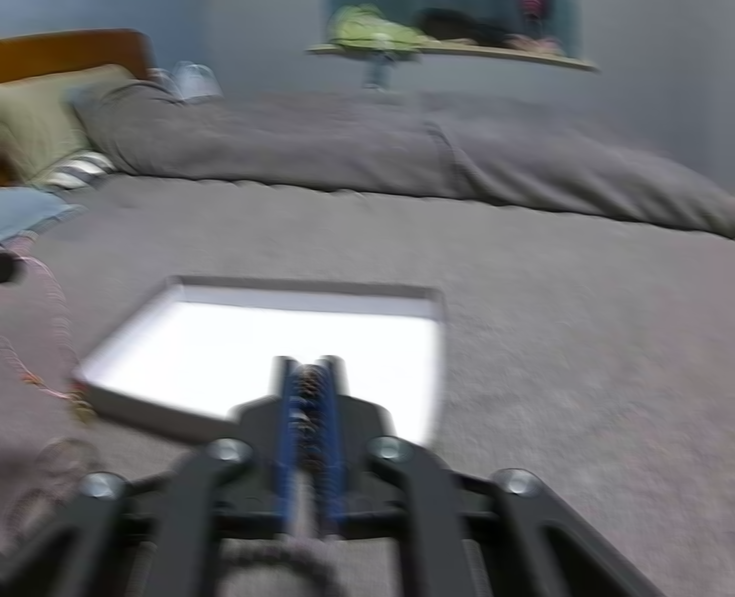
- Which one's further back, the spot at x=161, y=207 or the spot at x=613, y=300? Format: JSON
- {"result": "spot at x=161, y=207"}
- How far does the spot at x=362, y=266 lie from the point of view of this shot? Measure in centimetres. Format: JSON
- {"result_cm": 51.0}
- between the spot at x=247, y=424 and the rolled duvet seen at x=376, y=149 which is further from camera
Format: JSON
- {"result": "rolled duvet seen at x=376, y=149"}
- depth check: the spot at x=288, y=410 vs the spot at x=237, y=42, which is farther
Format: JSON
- {"result": "spot at x=237, y=42"}
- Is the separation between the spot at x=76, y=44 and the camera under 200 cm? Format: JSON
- {"result": true}
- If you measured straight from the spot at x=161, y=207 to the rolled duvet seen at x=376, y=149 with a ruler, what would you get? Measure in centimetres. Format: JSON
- {"result_cm": 44.8}
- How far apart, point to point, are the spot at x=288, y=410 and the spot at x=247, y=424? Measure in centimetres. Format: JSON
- {"result_cm": 1.1}
